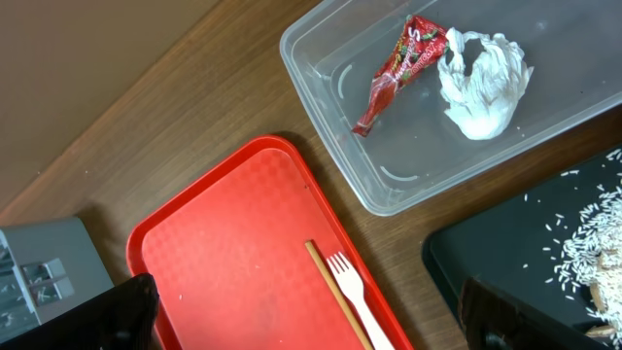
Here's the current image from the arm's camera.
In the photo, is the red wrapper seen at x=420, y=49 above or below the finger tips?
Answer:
The red wrapper seen at x=420, y=49 appears above the finger tips in the photo.
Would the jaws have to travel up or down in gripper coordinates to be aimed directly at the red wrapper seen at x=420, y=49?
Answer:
Move the gripper up.
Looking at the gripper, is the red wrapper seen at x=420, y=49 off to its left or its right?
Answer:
That's right.
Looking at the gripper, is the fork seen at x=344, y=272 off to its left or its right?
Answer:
That's right.
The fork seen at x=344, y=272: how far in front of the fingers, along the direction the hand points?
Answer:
About 0.204 meters, forward only.
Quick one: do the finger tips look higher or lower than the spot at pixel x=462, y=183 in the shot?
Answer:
In the shot, the finger tips appear lower than the spot at pixel x=462, y=183.
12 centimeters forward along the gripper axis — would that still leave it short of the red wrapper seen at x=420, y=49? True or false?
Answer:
true
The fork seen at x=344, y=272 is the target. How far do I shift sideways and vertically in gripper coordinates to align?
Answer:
Move 0.039 meters to the right and 0.175 meters down.
